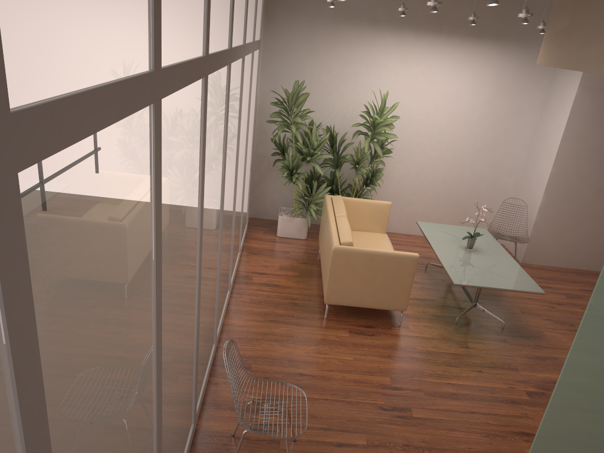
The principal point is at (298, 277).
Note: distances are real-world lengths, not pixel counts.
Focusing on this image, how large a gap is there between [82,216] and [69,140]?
198mm

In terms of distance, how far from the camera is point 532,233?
7.27 meters

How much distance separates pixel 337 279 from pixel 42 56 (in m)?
4.37

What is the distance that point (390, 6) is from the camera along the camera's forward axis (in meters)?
6.70

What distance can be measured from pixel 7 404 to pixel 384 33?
23.0 ft

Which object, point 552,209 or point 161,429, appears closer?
point 161,429

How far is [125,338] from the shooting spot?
168cm

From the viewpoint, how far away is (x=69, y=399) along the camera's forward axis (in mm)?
1247

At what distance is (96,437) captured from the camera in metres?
1.48

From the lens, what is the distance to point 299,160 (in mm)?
7556

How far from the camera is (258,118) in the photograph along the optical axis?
731 cm

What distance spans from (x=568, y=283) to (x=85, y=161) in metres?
7.11

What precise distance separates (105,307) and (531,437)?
371cm

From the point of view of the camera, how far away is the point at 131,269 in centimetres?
167

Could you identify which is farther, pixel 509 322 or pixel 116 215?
pixel 509 322

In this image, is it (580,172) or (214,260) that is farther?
(580,172)

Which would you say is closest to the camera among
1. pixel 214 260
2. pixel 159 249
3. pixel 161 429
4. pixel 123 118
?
pixel 123 118

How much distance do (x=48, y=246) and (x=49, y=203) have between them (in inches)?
3.4

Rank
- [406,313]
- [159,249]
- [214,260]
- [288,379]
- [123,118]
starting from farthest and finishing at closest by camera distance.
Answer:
[406,313], [288,379], [214,260], [159,249], [123,118]

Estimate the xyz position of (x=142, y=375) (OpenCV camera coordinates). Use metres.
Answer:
(-0.59, 0.37, 1.96)

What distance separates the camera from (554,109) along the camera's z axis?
22.9 ft

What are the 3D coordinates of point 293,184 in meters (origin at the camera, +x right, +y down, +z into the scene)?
(-0.07, -1.37, 7.71)

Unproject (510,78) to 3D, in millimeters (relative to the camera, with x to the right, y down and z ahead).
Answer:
(2884, -2692, 7067)
